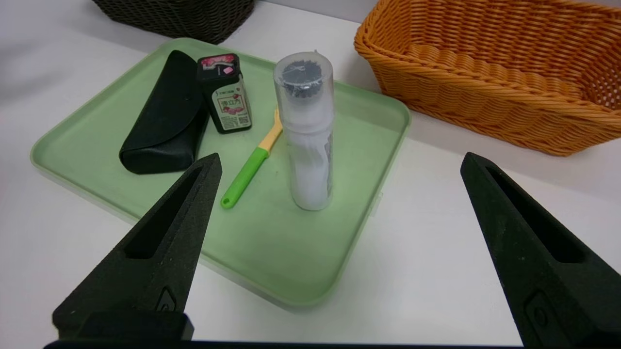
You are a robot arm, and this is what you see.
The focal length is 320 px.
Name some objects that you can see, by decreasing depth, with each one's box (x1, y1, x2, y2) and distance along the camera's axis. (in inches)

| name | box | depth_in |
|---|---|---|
| orange wicker basket | [355, 0, 621, 156] | 15.8 |
| green handled utensil | [221, 108, 282, 208] | 12.3 |
| green tray | [31, 38, 410, 306] | 11.3 |
| clear plastic bottle | [274, 52, 335, 210] | 7.4 |

